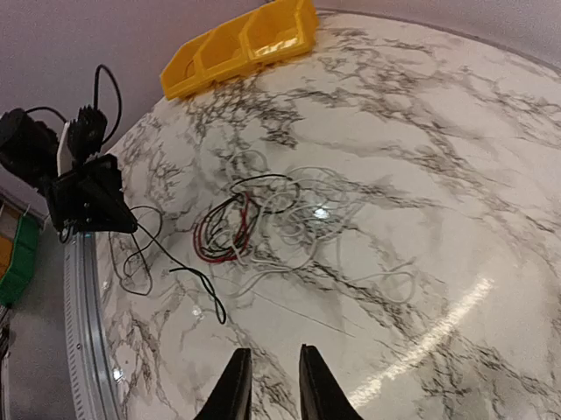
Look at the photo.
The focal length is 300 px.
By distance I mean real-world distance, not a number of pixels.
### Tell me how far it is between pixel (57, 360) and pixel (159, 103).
65.0 cm.

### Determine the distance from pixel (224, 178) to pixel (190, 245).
10.5 cm.

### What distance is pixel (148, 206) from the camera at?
48.2 cm.

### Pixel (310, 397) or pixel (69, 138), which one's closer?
Pixel (310, 397).

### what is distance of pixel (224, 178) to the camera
41.7 cm.

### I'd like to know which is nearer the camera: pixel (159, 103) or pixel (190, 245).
Pixel (190, 245).

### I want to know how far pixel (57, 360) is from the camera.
40.4 cm.

